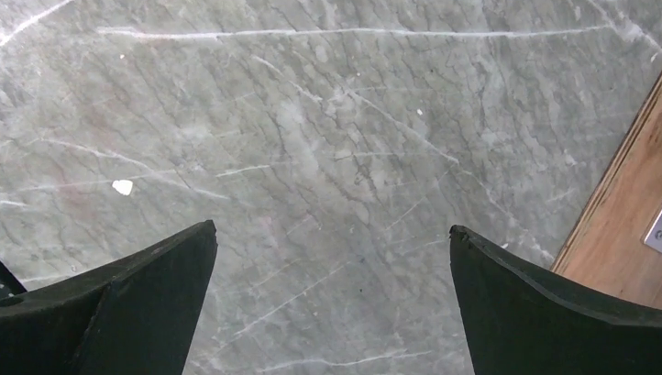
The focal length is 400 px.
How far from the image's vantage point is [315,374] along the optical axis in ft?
0.942

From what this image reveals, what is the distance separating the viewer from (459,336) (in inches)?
12.36

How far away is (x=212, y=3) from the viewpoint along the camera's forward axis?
0.692 feet

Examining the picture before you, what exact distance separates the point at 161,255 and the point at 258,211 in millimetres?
137

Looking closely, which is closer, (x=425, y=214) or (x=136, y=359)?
(x=136, y=359)

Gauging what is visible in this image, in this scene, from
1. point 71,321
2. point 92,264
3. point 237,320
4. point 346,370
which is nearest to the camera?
point 71,321

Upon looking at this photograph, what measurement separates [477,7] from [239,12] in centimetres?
14.8

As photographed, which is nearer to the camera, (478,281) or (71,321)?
(71,321)

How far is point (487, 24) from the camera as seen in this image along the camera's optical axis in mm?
253

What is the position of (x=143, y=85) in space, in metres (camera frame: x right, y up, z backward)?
(-0.099, 0.054, -0.213)

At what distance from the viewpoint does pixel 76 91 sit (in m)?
0.206

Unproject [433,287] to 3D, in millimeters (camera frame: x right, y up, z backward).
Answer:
(76, -74, -295)

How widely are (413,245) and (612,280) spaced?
18.9cm

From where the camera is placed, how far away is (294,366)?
0.281 metres

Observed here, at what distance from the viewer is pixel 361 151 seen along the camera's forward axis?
0.832 ft

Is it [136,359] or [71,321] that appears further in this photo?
[136,359]

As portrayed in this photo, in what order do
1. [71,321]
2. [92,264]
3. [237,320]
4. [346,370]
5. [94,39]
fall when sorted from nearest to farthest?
[71,321], [94,39], [92,264], [237,320], [346,370]

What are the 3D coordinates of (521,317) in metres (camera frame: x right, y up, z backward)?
(0.041, -0.028, -0.085)

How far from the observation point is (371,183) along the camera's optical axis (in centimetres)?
26.1

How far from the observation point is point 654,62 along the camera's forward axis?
29.6 centimetres

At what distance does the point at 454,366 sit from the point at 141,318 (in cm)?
28.9

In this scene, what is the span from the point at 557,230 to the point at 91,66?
337 millimetres

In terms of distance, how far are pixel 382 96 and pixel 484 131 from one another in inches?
3.17
